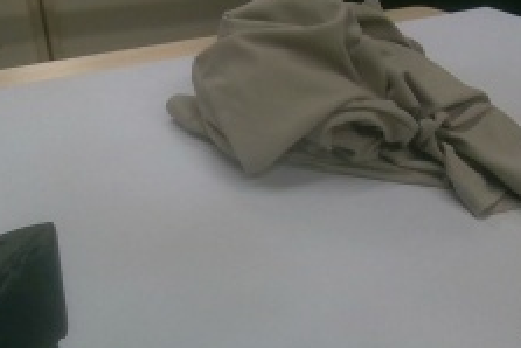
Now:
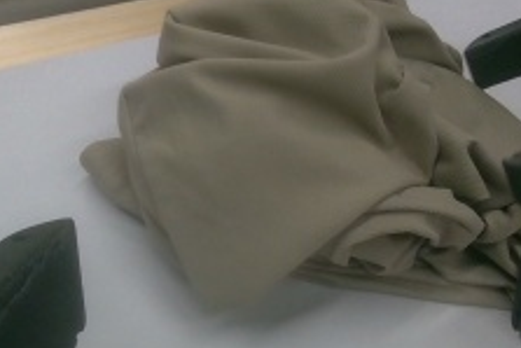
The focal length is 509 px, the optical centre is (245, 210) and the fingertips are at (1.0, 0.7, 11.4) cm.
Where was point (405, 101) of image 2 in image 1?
[364, 51]
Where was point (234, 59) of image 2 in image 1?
[263, 29]
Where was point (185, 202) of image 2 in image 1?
[232, 108]
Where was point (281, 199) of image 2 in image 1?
[287, 103]
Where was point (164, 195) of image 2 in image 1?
[220, 105]
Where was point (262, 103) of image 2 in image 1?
[278, 53]
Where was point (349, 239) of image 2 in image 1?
[328, 125]
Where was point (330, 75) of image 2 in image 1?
[317, 35]
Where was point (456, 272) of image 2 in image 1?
[404, 161]
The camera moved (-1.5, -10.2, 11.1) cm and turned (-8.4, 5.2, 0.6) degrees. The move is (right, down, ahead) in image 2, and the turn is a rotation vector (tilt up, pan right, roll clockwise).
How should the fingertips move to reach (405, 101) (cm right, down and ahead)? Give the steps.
Match in image 1: (364, 51)
Lens distortion: small
With the camera's turn undone = (364, 51) rotated by (8.4, -5.2, -0.6) degrees = (319, -33)
Disparity in y = -33 - 101 = -134 px
Pixels from centre = -33 - 210 = -243 px
Depth = (focal length * move down - pixels from centre * move ahead) / disparity = (509 * (-10.2) - (-243) * 11.1) / (-134) = (-5191.8 - (-2697.3)) / (-134) = -2494.5 / (-134) = 18.6 cm
Right of the camera = (x - centre x) * depth / focal length = (405 - 245) * 18.6 / 509 = 5.8 cm
Down from the camera = (y - centre y) * depth / focal length = (101 - 210) * 18.6 / 509 = -4.0 cm
From the fingertips = (right, down, depth) - fingertips = (5.8, -4.0, 18.6) - (1.0, 0.7, 11.4) = (4.8, -4.7, 7.2) cm
If I closed now, would that point be between the fingertips? no
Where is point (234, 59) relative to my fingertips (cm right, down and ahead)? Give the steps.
Match in image 1: (263, 29)
Lens distortion: small
With the camera's turn undone = (263, 29) rotated by (8.4, -5.2, -0.6) degrees = (214, -61)
Disparity in y = -61 - 59 = -120 px
Pixels from centre = -61 - 210 = -271 px
Depth = (focal length * move down - pixels from centre * move ahead) / disparity = (509 * (-10.2) - (-271) * 11.1) / (-120) = (-5191.8 - (-3008.1)) / (-120) = -2183.7 / (-120) = 18.2 cm
Right of the camera = (x - centre x) * depth / focal length = (234 - 245) * 18.2 / 509 = -0.4 cm
Down from the camera = (y - centre y) * depth / focal length = (59 - 210) * 18.2 / 509 = -5.4 cm
From the fingertips = (right, down, depth) - fingertips = (-0.4, -5.4, 18.2) - (1.0, 0.7, 11.4) = (-1.4, -6.1, 6.8) cm
If I closed now, would that point be between the fingertips? no
